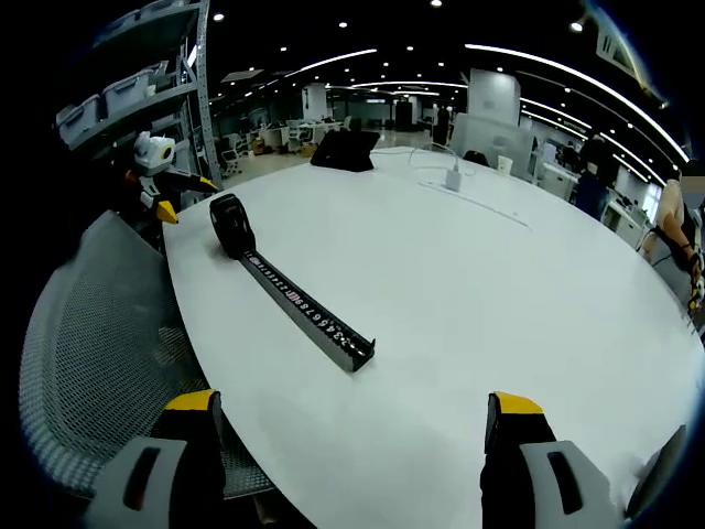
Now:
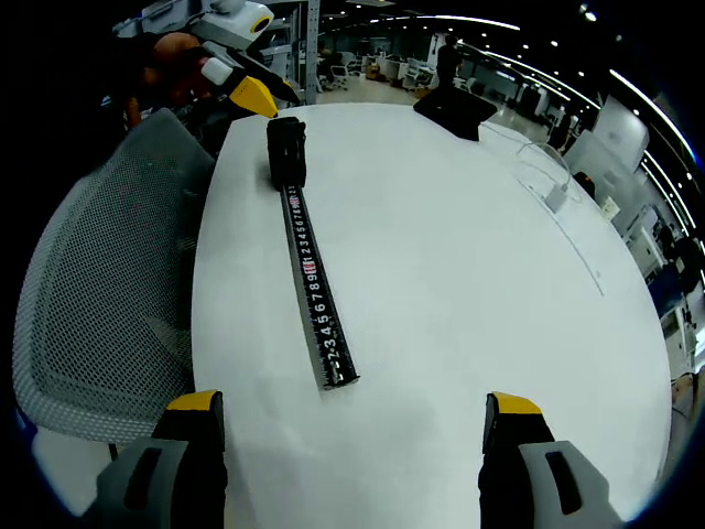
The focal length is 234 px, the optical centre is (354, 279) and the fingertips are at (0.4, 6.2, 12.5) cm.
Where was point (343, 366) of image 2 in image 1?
[359, 344]
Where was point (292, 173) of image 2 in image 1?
[243, 242]
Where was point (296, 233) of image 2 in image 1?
[269, 279]
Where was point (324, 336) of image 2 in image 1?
[331, 333]
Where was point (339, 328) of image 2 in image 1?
[340, 322]
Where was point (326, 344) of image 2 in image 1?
[336, 337]
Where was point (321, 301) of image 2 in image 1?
[315, 313]
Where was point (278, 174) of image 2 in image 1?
[230, 247]
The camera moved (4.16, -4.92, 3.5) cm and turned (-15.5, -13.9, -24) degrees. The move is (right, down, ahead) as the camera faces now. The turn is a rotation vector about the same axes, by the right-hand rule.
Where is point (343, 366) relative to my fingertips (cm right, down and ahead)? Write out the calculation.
Same point in image 1: (359, 344)
Lens distortion: small
Corrected for the turn = (359, 344) rotated by (15.5, 13.9, 24) degrees = (401, 290)
Shift in y = 290 - 366 = -76 px
Pixels from centre = 290 - 279 = 11 px
Depth = (focal length · move down - pixels from centre · move ahead) / shift = (234 · (-4.92) - 11 · 3.5) / (-76) = (-1151.28 - 38.5) / (-76) = -1189.78 / (-76) = 15.7 cm
Right of the camera ≈ -0.8 cm
Down from the camera ≈ 6.1 cm
Offset = (right, down, depth) - fingertips = (-0.8, 6.1, 15.7) - (0.4, 6.2, 12.5) = (-1.2, -0.1, 3.2) cm
Is that point where the fingertips would close? no
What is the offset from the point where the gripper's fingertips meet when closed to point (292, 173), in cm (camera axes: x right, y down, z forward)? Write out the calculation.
Same point in image 1: (243, 242)
Lens distortion: too large to triangulate
Depth ≈ 26.4 cm
Right of the camera ≈ -7.7 cm
Down from the camera ≈ -13.3 cm
Offset = (right, down, depth) - fingertips = (-7.7, -13.3, 26.4) - (0.4, 6.2, 12.5) = (-8.1, -19.5, 13.9) cm
Is that point where the fingertips would close? no
